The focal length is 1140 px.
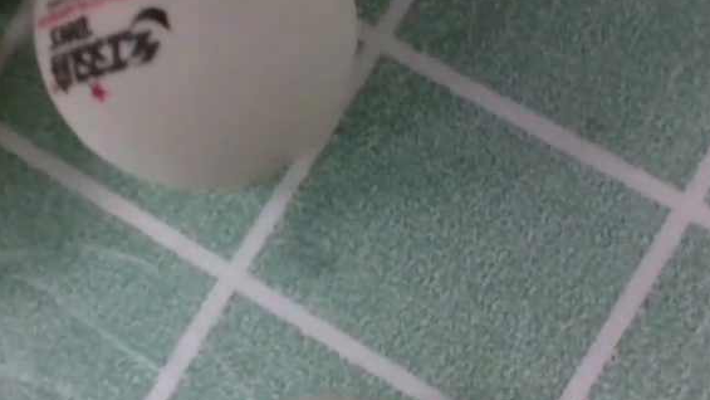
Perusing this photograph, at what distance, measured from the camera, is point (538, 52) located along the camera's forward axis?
0.477ft

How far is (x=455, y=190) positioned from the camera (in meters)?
0.14

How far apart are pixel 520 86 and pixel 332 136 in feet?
0.08

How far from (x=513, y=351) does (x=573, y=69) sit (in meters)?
0.04

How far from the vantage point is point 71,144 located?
0.15 metres

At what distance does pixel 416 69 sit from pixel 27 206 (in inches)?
2.17

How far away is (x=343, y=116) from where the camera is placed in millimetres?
148

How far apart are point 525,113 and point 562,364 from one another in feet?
0.10

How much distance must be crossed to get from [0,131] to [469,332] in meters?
0.07

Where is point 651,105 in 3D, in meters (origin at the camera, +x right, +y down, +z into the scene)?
(0.036, -0.012, 0.143)

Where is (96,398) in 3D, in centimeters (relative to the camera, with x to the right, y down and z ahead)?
(-3.4, 2.6, 14.8)

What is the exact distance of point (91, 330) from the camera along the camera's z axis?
14.9 centimetres

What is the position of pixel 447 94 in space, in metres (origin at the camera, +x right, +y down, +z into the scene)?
(0.012, -0.013, 0.146)

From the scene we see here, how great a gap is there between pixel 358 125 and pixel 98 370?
0.05 m

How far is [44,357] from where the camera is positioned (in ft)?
0.49

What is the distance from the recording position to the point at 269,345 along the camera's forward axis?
14.5cm

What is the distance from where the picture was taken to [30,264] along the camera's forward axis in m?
0.15

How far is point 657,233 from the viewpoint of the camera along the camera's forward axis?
0.14m
